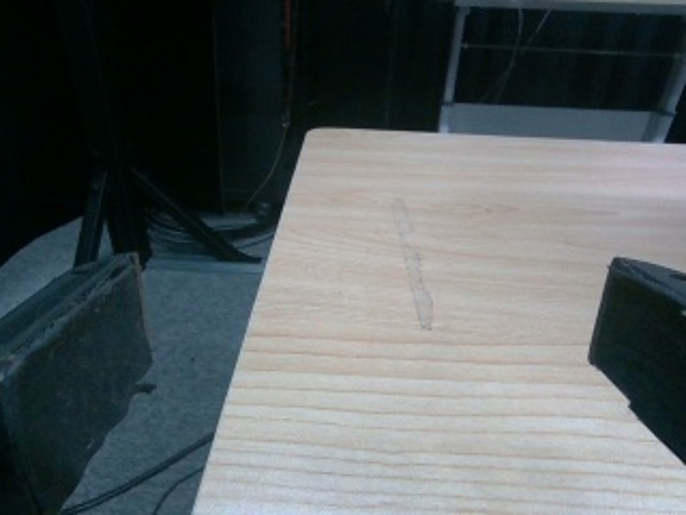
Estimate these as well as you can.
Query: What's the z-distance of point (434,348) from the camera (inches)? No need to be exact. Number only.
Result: 10
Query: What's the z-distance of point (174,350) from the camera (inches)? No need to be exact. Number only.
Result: 46
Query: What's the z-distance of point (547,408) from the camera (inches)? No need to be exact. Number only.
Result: 9
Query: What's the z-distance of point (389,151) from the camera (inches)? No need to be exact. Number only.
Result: 19
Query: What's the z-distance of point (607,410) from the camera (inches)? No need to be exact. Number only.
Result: 9
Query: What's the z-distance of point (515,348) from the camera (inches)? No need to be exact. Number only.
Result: 10
